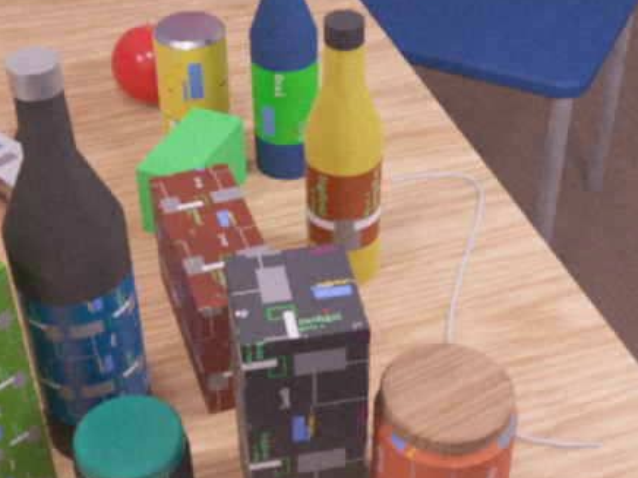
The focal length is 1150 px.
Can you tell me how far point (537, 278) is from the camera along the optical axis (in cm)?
94.4

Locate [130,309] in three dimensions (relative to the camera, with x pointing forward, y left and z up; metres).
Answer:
(0.740, 0.121, -0.045)

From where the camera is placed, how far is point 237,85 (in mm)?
1178

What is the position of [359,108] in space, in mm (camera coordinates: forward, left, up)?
(840, -30, 96)

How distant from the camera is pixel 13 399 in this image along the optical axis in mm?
714

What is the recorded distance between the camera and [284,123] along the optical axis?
3.317 ft

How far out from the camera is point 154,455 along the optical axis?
0.679 metres

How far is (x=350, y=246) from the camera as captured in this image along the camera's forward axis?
907 millimetres

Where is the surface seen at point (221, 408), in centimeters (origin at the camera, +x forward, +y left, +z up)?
(83.1, 7.1, -12.3)

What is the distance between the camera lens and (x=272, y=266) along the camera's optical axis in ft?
2.226

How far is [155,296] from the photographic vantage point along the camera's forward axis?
0.932 metres

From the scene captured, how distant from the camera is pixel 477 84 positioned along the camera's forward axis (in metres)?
2.486
